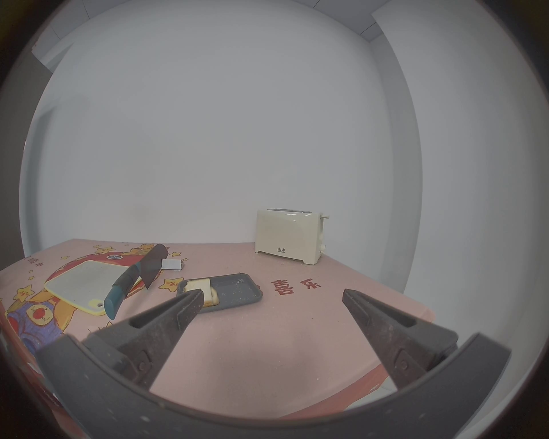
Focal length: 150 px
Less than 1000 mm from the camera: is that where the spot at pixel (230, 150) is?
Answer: Yes
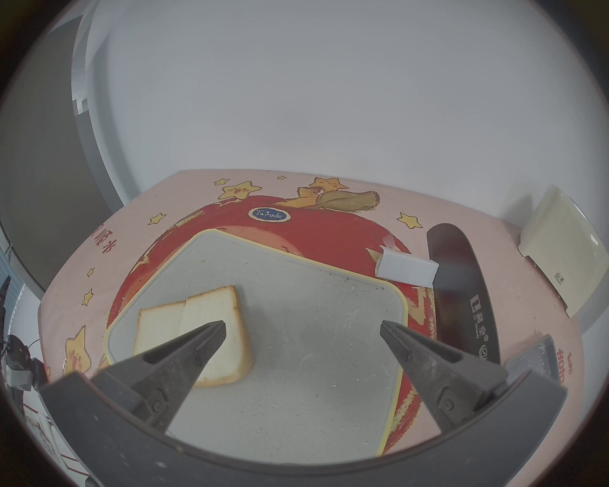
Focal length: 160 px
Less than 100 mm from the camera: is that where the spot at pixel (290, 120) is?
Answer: No
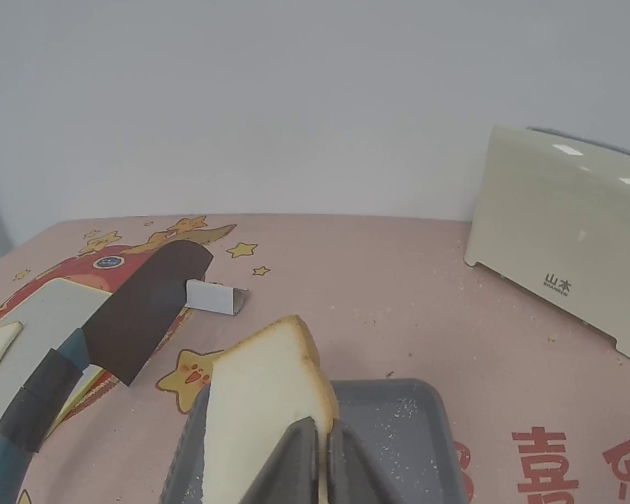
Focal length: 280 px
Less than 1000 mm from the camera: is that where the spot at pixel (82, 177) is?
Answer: Yes
